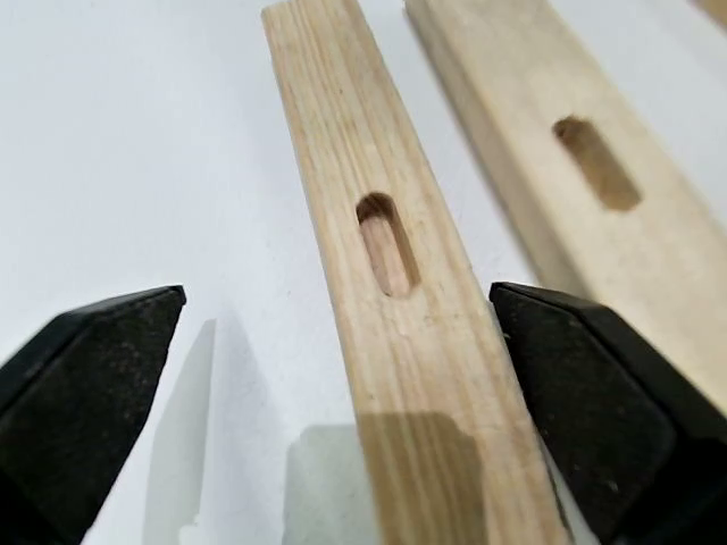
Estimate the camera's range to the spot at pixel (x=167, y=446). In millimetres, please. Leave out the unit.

102

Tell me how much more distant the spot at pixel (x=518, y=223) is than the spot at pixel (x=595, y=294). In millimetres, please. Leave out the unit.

24

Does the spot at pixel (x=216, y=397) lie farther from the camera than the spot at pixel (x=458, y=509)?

Yes

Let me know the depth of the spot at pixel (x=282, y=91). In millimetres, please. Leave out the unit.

105

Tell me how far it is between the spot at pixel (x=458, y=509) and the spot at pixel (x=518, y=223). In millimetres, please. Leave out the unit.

85

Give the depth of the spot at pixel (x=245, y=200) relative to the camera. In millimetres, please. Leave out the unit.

129

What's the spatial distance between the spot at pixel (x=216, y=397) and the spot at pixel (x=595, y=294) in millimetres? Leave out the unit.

111

